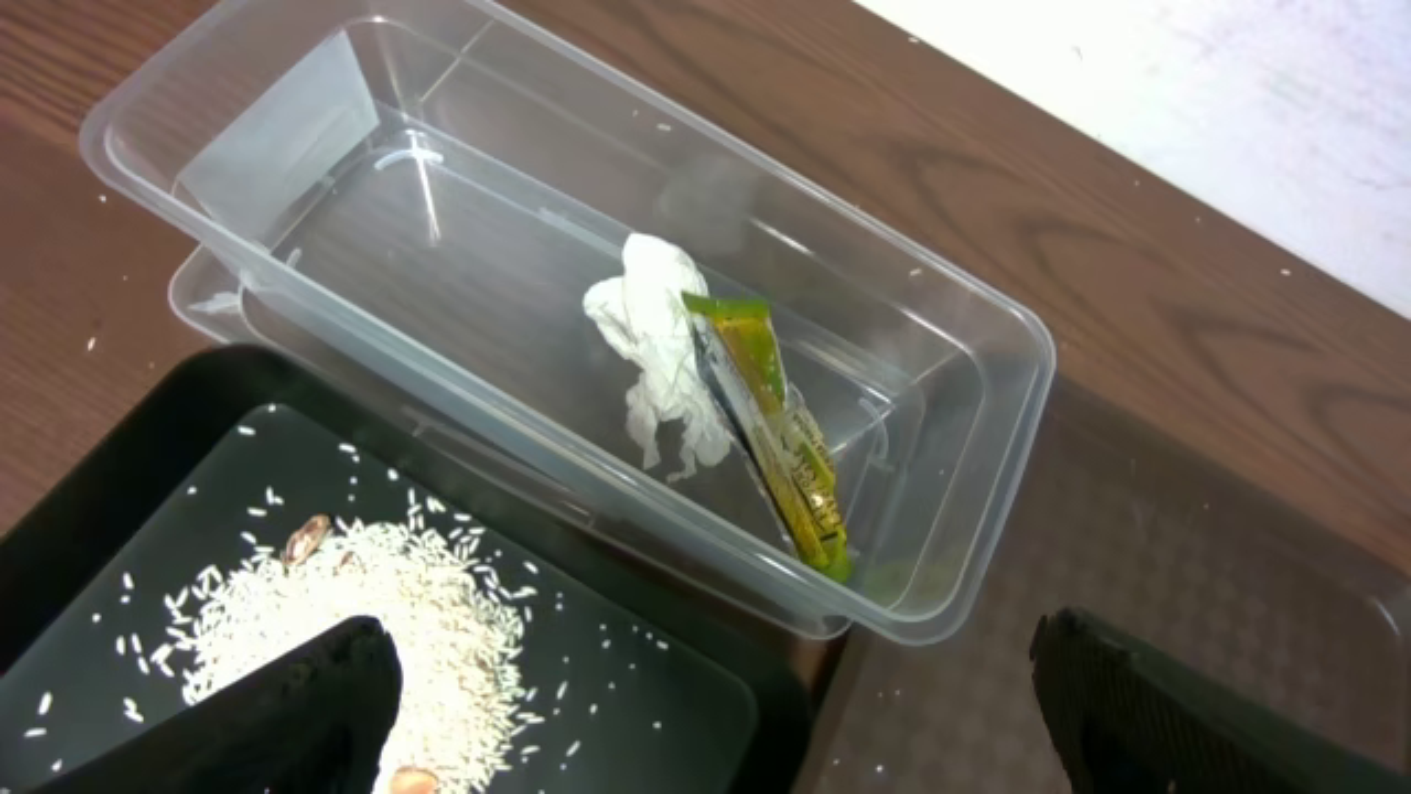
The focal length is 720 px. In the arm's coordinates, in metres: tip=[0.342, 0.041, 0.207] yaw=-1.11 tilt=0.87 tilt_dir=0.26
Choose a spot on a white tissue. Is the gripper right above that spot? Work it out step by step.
White tissue: at (633, 307)
Where the gripper would land: (583, 677)
Offset right in the picture ≈ 0.007 m
Offset up in the picture ≈ 0.149 m
Picture right, in the arm's axes = (cos(yaw), sin(yaw)) = (cos(-1.11), sin(-1.11)) = (0.445, -0.896)
Picture up, in the arm's axes = (-sin(yaw), cos(yaw)) = (0.896, 0.445)
Move = offset right · picture right + offset up · picture up = 0.007 · (0.445, -0.896) + 0.149 · (0.896, 0.445) = (0.137, 0.060) m
Target = tip + move = (0.342, 0.041) + (0.137, 0.060) = (0.479, 0.101) m
Length of the move = √(0.137² + 0.060²) = 0.150 m
Lined up (within 0.02 m)? 0.150 ≥ 0.02, so no
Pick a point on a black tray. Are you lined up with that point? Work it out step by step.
Black tray: at (713, 687)
Where the gripper would land: (583, 677)
Offset right in the picture ≈ 0.053 m
Offset up in the picture ≈ -0.003 m
Picture right, in the arm's axes = (cos(yaw), sin(yaw)) = (cos(-1.11), sin(-1.11)) = (0.445, -0.896)
Picture up, in the arm's axes = (-sin(yaw), cos(yaw)) = (0.896, 0.445)
Move = offset right · picture right + offset up · picture up = 0.053 · (0.445, -0.896) + (-0.003) · (0.896, 0.445) = (0.021, -0.049) m
Target = tip + move = (0.342, 0.041) + (0.021, -0.049) = (0.363, -0.008) m
Length of the move = √(0.021² + (-0.049)²) = 0.053 m
Lined up (within 0.02 m)? 0.053 ≥ 0.02, so no
